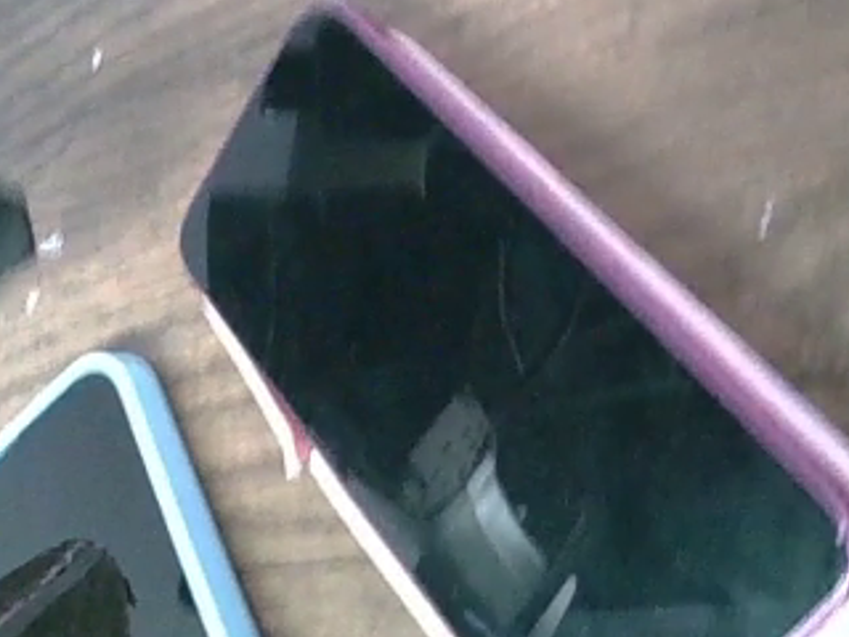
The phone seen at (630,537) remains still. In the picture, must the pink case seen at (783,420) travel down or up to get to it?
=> Down
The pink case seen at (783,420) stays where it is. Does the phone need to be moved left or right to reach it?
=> Right
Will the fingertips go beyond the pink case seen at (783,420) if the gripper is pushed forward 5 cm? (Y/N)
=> N
